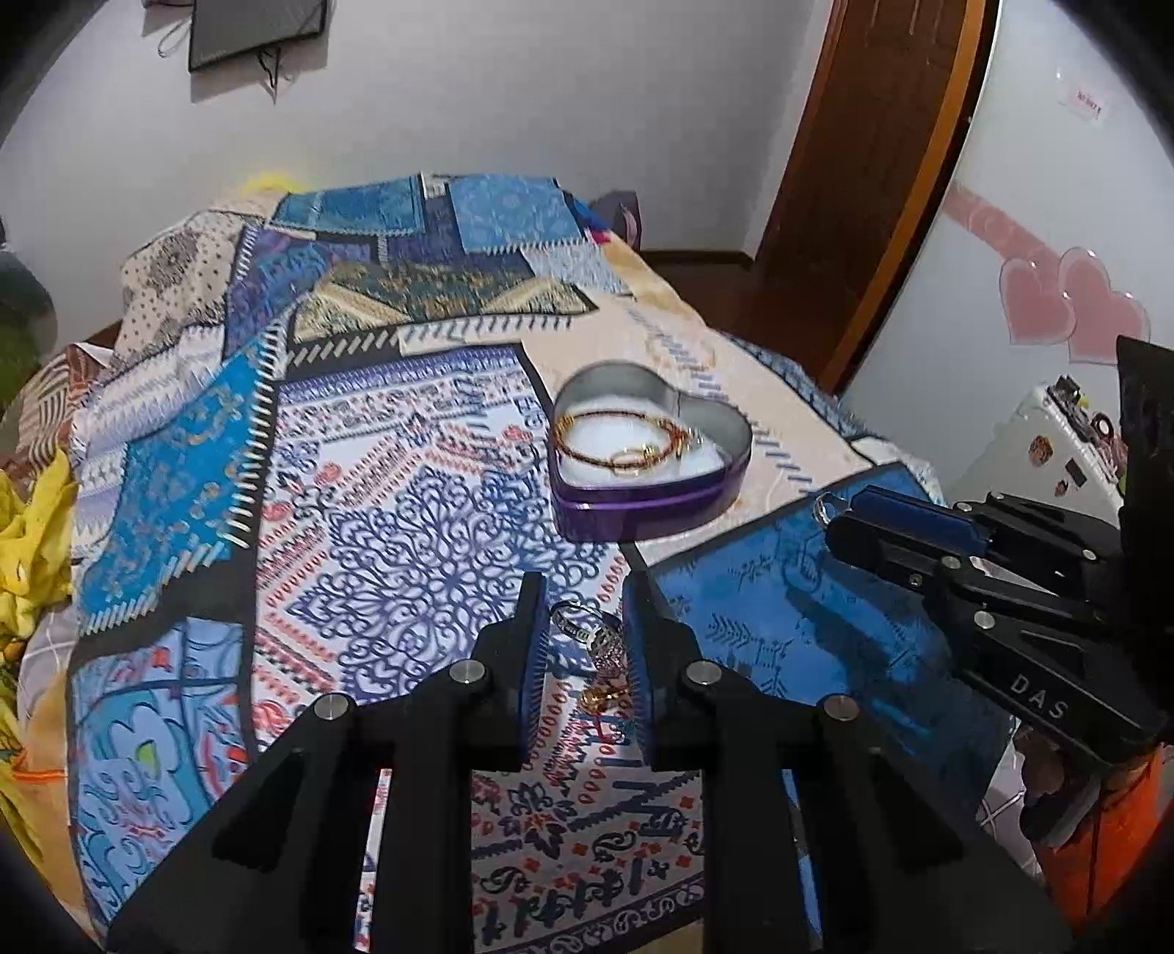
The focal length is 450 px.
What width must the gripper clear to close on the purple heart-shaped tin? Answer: 9.3 cm.
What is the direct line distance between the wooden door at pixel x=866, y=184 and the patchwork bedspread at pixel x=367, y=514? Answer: 201.2 cm.
